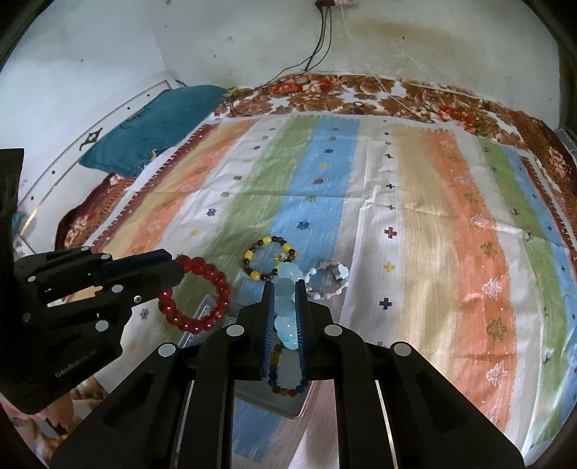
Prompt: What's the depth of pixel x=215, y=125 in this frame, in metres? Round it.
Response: 0.76 metres

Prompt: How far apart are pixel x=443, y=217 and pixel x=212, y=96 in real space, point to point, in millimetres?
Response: 999 millimetres

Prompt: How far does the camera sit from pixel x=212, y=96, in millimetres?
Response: 827 millimetres

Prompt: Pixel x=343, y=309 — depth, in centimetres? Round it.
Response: 26 centimetres

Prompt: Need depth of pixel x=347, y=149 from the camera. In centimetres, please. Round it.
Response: 49 centimetres

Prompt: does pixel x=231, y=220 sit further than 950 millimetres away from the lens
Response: no

